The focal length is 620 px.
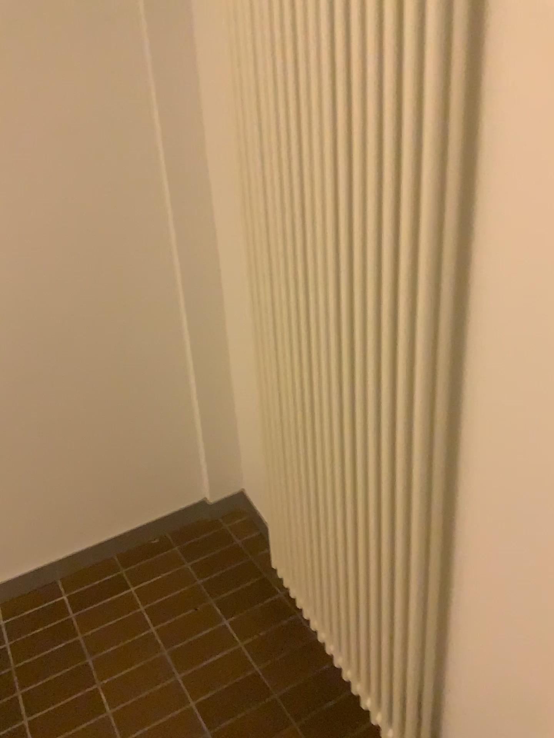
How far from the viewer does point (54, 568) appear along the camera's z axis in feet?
7.18

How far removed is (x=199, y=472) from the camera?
238 cm

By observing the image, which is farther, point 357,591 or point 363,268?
point 357,591

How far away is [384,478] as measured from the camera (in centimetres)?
115

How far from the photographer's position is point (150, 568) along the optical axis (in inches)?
86.4

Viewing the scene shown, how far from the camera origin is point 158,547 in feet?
7.50

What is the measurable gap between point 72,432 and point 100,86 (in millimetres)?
1084

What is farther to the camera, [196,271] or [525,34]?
[196,271]

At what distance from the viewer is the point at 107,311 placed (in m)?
1.99

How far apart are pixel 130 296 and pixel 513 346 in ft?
4.65

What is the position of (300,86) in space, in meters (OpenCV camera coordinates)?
(0.04, -0.49, 1.10)

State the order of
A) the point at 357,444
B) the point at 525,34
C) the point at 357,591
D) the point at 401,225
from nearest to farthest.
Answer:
1. the point at 525,34
2. the point at 401,225
3. the point at 357,444
4. the point at 357,591

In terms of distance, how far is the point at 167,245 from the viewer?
2010mm

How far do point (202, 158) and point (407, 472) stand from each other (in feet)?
4.25

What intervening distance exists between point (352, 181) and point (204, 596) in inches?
60.7

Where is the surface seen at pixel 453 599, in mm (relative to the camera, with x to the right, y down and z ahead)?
(338, 456, 1174)

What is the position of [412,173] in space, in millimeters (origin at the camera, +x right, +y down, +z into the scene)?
(197, -270, 884)

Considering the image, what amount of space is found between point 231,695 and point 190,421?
3.02 feet

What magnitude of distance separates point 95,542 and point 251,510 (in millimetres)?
596

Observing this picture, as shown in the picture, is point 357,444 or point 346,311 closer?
point 346,311

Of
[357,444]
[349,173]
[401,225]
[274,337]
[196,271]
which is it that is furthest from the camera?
[196,271]

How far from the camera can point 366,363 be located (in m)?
1.12

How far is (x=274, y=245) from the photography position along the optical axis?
1385 millimetres
